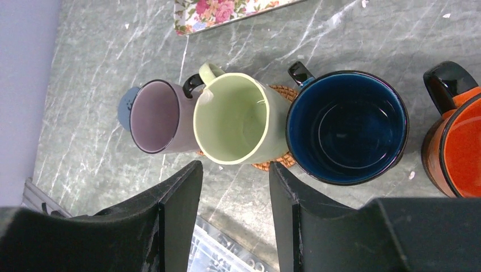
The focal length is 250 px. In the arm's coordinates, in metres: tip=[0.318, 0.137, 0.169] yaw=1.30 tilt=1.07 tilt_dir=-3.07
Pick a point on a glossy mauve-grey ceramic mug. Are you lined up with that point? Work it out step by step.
Glossy mauve-grey ceramic mug: pixel (163, 107)
Going straight down, the gripper lands at: (313, 163)
Gap right in the image ≈ -0.180 m
Gap up in the image ≈ 0.074 m
Image right, in the arm's axes = (cos(yaw), sin(yaw)) = (cos(1.30), sin(1.30)) = (0.267, 0.964)
Image up, in the arm's axes = (-sin(yaw), cos(yaw)) = (-0.964, 0.267)
Move = gap right × image right + gap up × image up = -0.180 × (0.267, 0.964) + 0.074 × (-0.964, 0.267) = (-0.119, -0.154) m
Goal = tip + move = (0.318, 0.137) + (-0.119, -0.154) = (0.199, -0.017) m
Length of the move = √((-0.119)² + (-0.154)²) = 0.195 m
Lined up (within 0.02 m)? 0.195 ≥ 0.02, so no
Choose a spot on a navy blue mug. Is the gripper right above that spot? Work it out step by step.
Navy blue mug: pixel (346, 132)
Going straight down, the gripper lands at: (313, 163)
Gap right in the image ≈ 0.038 m
Gap up in the image ≈ 0.032 m
Image right, in the arm's axes = (cos(yaw), sin(yaw)) = (cos(1.30), sin(1.30)) = (0.267, 0.964)
Image up, in the arm's axes = (-sin(yaw), cos(yaw)) = (-0.964, 0.267)
Move = gap right × image right + gap up × image up = 0.038 × (0.267, 0.964) + 0.032 × (-0.964, 0.267) = (-0.021, 0.045) m
Goal = tip + move = (0.318, 0.137) + (-0.021, 0.045) = (0.297, 0.182) m
Length of the move = √((-0.021)² + 0.045²) = 0.050 m
Lined up (within 0.02 m)? 0.050 ≥ 0.02, so no
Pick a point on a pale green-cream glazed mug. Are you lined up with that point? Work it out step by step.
Pale green-cream glazed mug: pixel (241, 109)
Going straight down, the gripper lands at: (313, 163)
Gap right in the image ≈ -0.076 m
Gap up in the image ≈ 0.066 m
Image right, in the arm's axes = (cos(yaw), sin(yaw)) = (cos(1.30), sin(1.30)) = (0.267, 0.964)
Image up, in the arm's axes = (-sin(yaw), cos(yaw)) = (-0.964, 0.267)
Move = gap right × image right + gap up × image up = -0.076 × (0.267, 0.964) + 0.066 × (-0.964, 0.267) = (-0.084, -0.056) m
Goal = tip + move = (0.318, 0.137) + (-0.084, -0.056) = (0.234, 0.081) m
Length of the move = √((-0.084)² + (-0.056)²) = 0.101 m
Lined up (within 0.02 m)? 0.101 ≥ 0.02, so no
